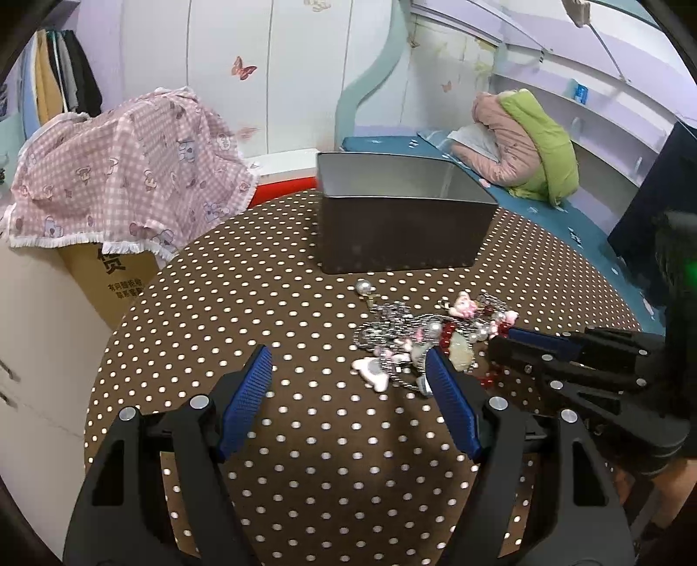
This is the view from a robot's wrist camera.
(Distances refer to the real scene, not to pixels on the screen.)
| distance between point (265, 74) and point (553, 221) | 60 in |
| spatial distance point (374, 130) to point (486, 421) | 64 in |
| direct distance point (455, 326)–point (554, 382) | 3 in |
